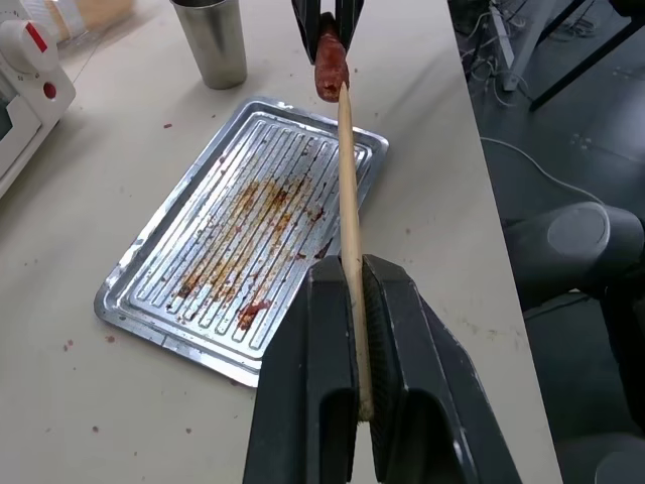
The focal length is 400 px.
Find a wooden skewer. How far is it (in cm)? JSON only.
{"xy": [348, 202], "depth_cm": 11.8}
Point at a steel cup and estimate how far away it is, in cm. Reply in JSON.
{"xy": [213, 41], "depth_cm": 34.5}
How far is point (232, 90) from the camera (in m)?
0.381
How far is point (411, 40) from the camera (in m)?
0.404
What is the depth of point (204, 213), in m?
0.293
